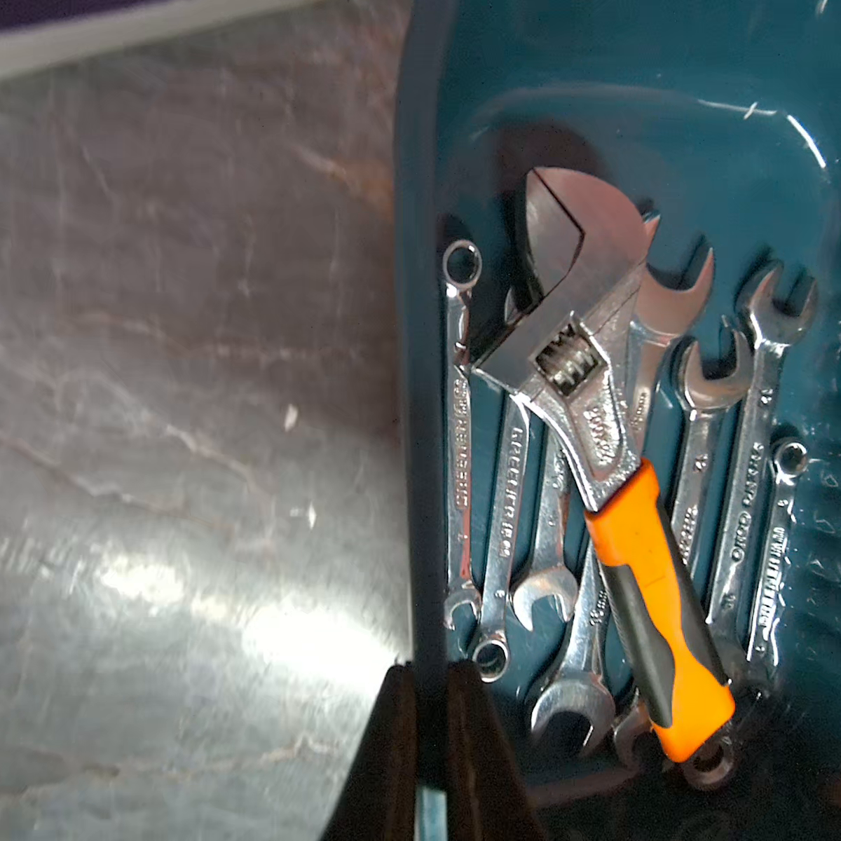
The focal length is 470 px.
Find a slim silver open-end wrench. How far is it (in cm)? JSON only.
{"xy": [462, 261], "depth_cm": 12.2}
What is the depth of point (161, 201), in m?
0.12
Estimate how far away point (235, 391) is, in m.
0.13
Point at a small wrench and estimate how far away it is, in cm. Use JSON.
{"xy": [789, 450], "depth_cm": 15.9}
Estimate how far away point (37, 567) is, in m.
0.13
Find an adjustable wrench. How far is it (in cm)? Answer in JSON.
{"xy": [560, 357], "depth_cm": 12.5}
